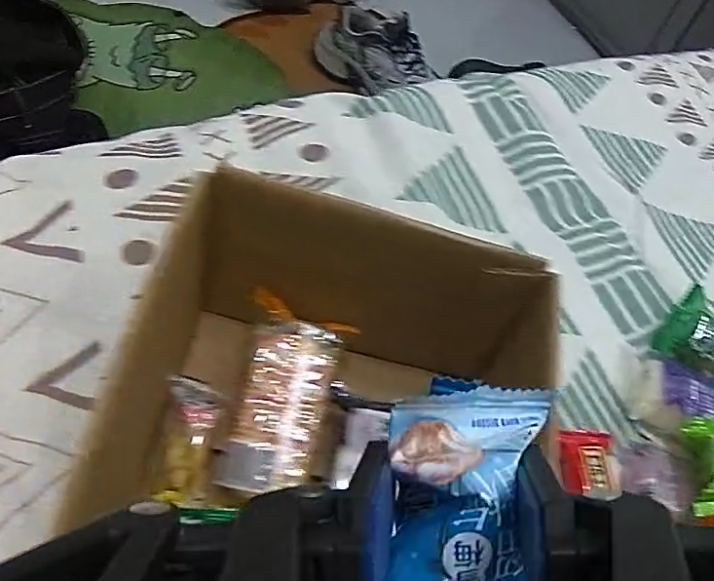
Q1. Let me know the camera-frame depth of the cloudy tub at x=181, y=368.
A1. No cloudy tub in this image.

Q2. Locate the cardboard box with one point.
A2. x=233, y=261

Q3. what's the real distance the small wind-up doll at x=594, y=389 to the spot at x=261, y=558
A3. No small wind-up doll in this image.

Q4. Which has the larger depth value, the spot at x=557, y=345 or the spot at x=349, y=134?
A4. The spot at x=349, y=134.

